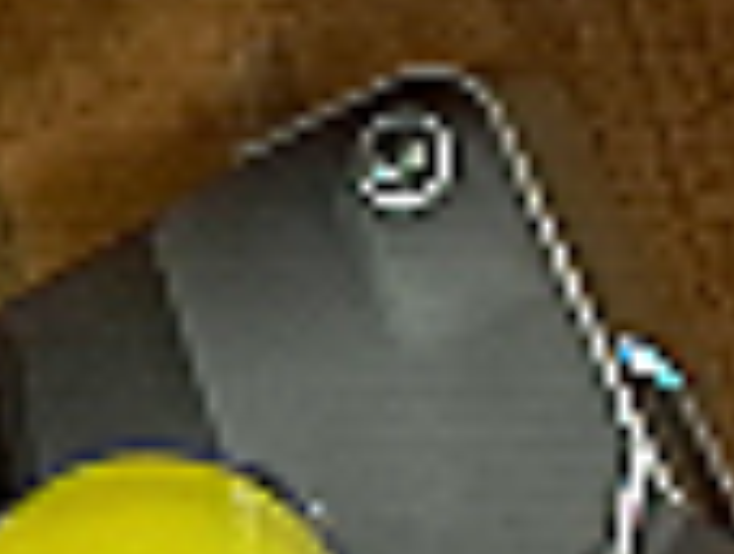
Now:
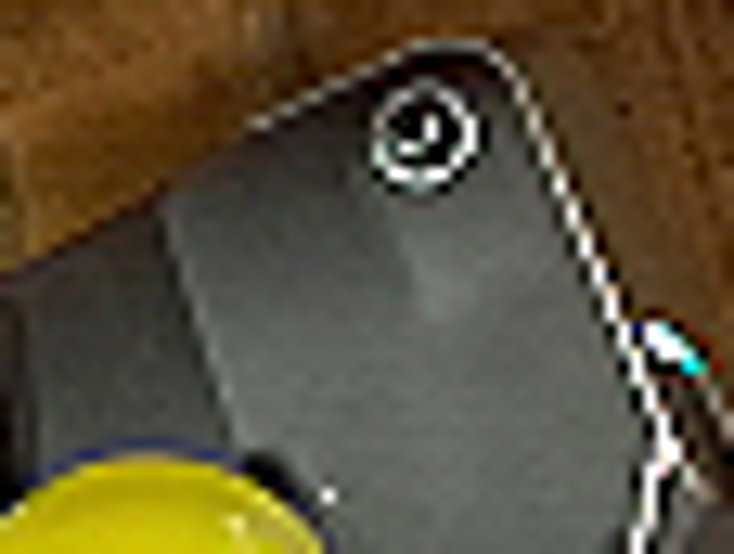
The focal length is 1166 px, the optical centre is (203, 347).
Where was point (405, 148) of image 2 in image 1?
[388, 173]
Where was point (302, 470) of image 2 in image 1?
[291, 483]
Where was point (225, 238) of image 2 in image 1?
[216, 263]
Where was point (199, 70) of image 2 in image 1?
[189, 108]
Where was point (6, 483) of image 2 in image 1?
[1, 507]
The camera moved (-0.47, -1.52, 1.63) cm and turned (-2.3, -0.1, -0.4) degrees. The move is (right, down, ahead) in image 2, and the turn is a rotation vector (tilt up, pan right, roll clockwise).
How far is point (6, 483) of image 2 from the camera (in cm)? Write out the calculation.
Same point in image 1: (1, 507)
Lens distortion: small
Without the rotation = (1, 507) rotated by (2.3, 0.1, 0.4) degrees = (3, 458)
Disparity in y = 458 - 483 = -25 px
Pixels from centre = 458 - 347 = 111 px
Depth = (focal length × move down - pixels from centre × move ahead) / disparity = (1166 × (-1.52) - 111 × 1.63) / (-25) = (-1772.32 - 180.93) / (-25) = -1953.25 / (-25) = 78.1 cm
